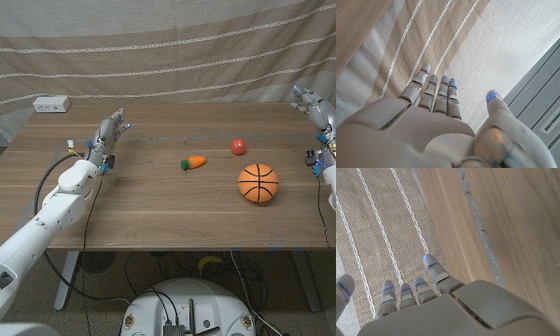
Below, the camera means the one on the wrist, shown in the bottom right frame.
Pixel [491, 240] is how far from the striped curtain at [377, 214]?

Around 39.0 centimetres

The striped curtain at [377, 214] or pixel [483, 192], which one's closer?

Pixel [483, 192]

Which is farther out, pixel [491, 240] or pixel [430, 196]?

Pixel [430, 196]

